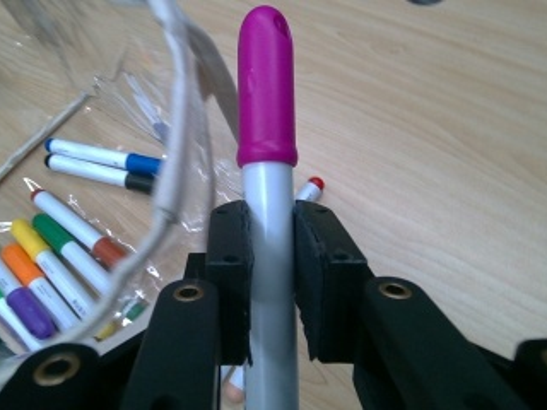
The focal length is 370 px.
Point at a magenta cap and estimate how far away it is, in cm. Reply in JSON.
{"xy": [265, 144], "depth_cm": 10.5}
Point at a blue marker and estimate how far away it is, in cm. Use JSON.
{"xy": [141, 164], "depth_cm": 32.2}
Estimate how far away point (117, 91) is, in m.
0.39
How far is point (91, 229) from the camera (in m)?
0.30
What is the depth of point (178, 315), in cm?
6.5
